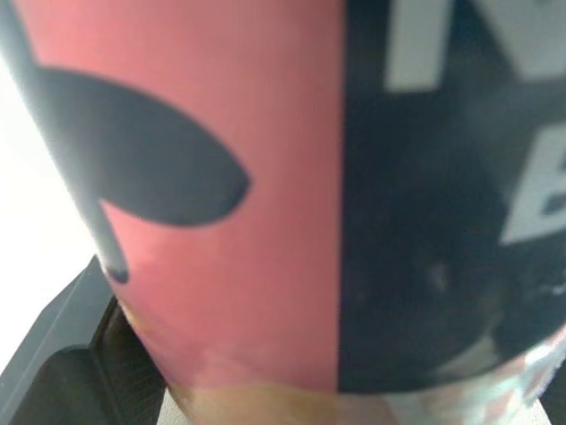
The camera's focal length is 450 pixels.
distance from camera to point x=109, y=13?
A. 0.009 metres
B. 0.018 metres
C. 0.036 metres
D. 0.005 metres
C. 0.036 metres
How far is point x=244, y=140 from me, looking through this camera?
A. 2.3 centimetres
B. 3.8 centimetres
B. 3.8 centimetres
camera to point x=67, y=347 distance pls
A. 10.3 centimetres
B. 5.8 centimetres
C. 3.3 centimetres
B. 5.8 centimetres
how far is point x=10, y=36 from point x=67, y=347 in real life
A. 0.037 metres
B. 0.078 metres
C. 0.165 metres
A. 0.037 metres
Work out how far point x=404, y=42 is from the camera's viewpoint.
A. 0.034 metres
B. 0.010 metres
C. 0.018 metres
A. 0.034 metres
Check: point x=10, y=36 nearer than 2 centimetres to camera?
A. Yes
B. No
B. No
